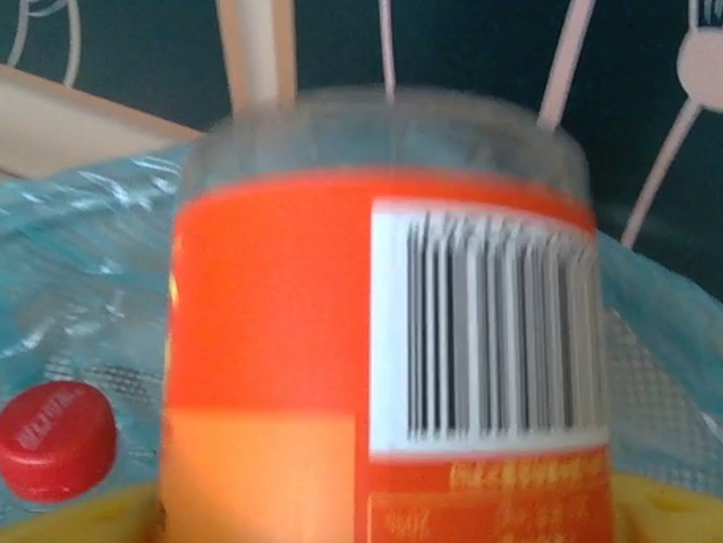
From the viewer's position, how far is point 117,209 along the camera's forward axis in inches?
6.00

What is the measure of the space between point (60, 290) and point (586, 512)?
0.468ft

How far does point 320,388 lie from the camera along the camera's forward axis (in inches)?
2.47

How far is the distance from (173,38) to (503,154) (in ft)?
1.07

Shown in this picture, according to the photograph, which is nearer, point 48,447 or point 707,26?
point 48,447

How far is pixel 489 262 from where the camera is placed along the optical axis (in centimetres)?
6.7

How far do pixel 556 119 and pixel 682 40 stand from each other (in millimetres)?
64

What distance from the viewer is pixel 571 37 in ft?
0.86

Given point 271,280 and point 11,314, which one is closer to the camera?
point 271,280

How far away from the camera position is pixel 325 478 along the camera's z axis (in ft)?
0.20

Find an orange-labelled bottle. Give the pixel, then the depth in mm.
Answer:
[385, 399], 62 mm

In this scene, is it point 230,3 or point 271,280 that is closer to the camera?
point 271,280

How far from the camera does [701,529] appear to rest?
0.07m

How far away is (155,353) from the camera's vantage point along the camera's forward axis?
0.627ft

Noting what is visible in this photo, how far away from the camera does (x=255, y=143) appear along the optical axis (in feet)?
0.24

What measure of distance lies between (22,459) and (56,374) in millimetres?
39

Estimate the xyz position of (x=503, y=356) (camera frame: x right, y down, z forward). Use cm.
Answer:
(1.5, 0.9, 6.5)

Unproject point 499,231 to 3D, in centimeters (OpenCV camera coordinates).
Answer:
(1.5, -0.4, 6.8)
